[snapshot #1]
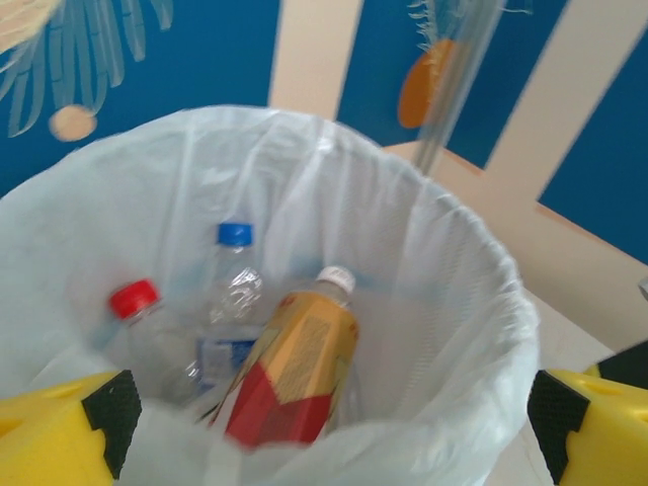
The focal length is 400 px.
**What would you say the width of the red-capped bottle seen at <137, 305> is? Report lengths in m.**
roughly 0.050 meters

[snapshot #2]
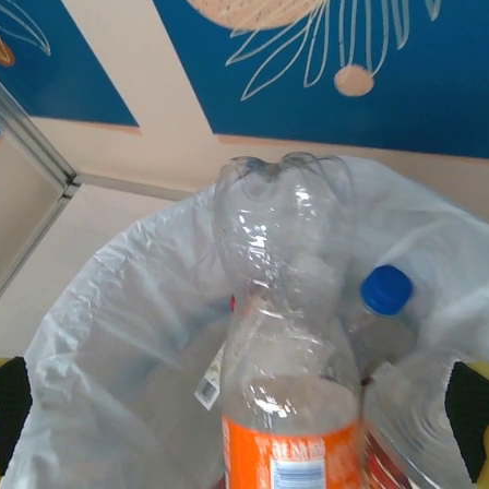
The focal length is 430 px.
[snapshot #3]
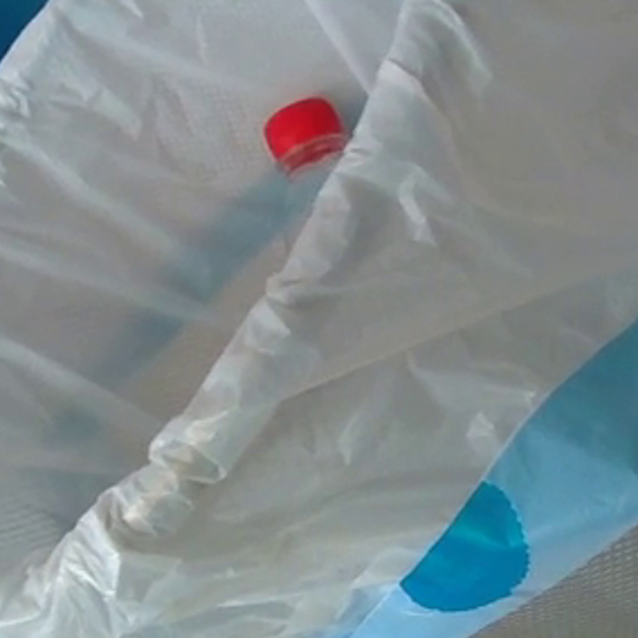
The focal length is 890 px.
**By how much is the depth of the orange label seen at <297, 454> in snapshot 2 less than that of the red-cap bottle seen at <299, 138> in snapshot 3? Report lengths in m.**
0.175 meters

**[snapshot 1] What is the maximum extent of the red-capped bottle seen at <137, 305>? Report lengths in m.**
roughly 0.091 meters

